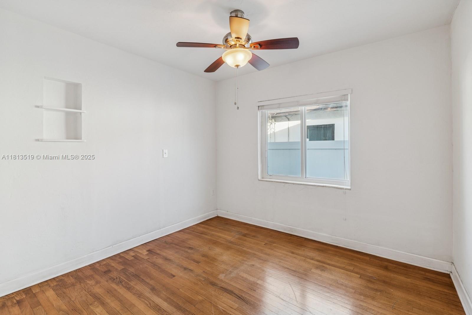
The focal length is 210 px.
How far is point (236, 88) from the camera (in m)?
1.938
